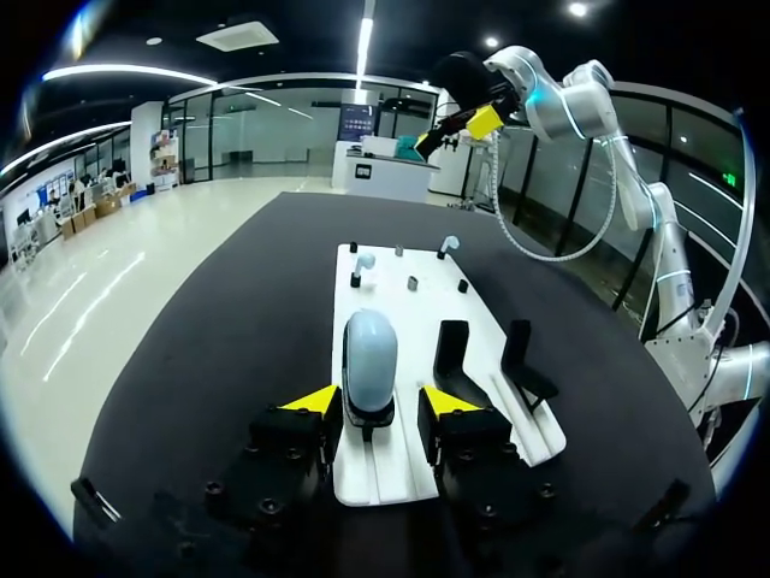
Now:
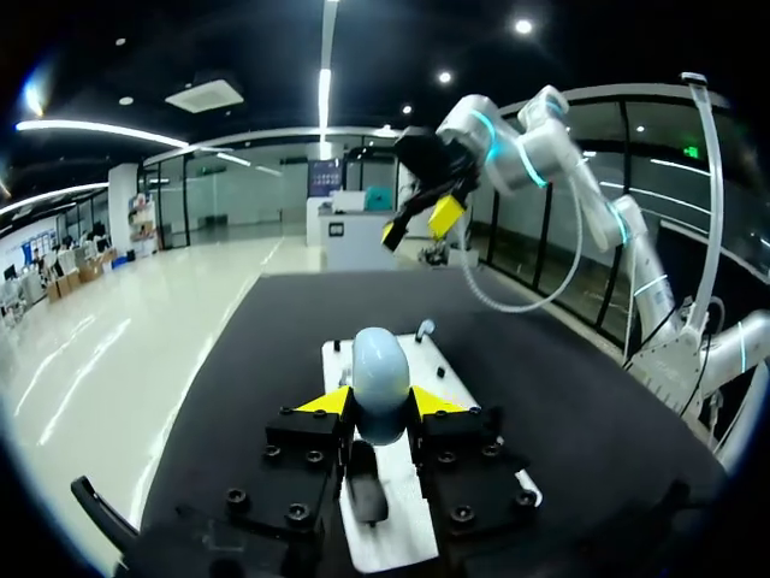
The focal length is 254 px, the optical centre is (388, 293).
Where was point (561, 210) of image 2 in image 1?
[592, 195]
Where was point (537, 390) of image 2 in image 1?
[560, 331]
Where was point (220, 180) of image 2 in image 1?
[248, 118]
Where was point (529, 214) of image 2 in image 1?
[560, 193]
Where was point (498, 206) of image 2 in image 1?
[530, 176]
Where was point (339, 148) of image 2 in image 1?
[375, 97]
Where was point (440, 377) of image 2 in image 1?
[462, 292]
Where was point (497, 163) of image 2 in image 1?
[537, 108]
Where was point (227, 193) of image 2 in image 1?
[255, 131]
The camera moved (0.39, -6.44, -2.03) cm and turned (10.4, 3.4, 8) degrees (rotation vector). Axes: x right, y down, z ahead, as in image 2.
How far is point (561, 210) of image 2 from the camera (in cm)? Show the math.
Match in image 1: (592, 195)
Lens distortion: too large to triangulate
Estimated depth ≈ 226.3 cm
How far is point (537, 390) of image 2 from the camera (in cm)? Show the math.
Match in image 1: (560, 331)
Lens distortion: too large to triangulate
Estimated depth ≈ 27.4 cm
